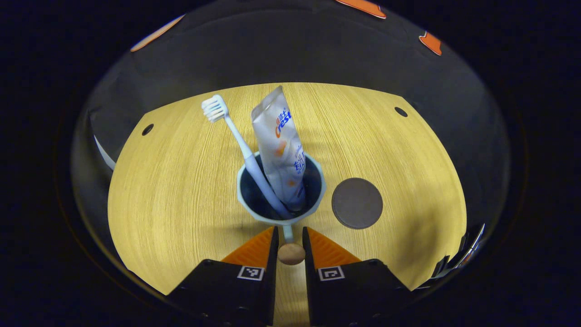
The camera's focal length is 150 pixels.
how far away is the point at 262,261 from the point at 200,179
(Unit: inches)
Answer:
My estimate is 9.1 in.
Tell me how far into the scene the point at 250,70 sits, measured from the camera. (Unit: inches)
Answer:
The camera is 13.4 in from the point at 250,70.
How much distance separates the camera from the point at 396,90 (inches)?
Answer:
16.8 in.
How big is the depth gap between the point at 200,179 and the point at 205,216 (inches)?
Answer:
1.4 in farther.
